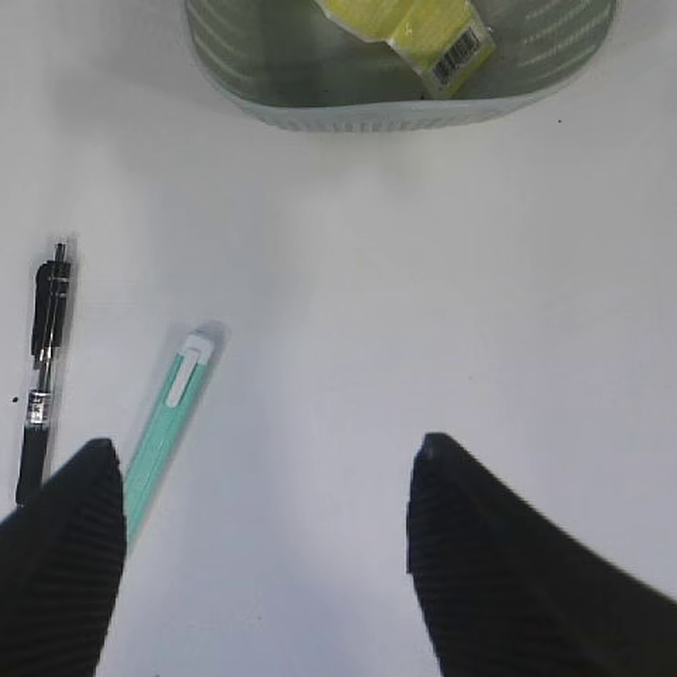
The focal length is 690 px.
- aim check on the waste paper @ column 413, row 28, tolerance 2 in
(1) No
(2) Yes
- 1
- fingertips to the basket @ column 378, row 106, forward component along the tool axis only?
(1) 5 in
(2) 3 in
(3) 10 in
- 1
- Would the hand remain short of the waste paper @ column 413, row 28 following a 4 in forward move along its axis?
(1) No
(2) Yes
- 2
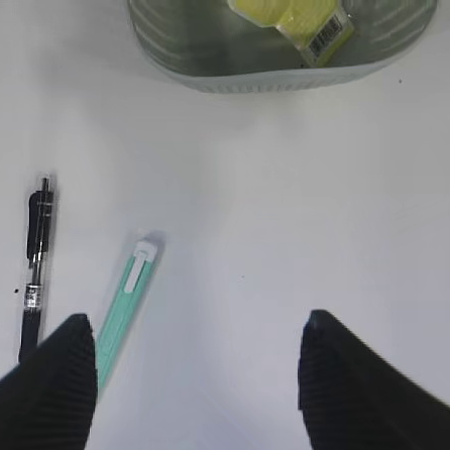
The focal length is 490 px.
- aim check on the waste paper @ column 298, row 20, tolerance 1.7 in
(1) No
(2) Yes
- 1
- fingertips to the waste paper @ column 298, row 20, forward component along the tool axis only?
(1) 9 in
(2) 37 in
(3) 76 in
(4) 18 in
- 1
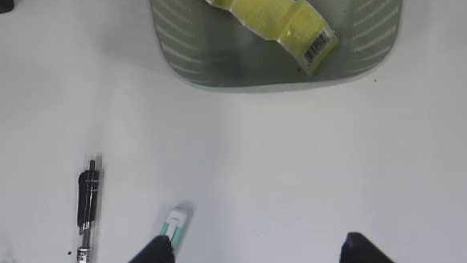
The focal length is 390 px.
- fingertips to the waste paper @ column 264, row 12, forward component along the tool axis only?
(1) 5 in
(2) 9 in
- 2
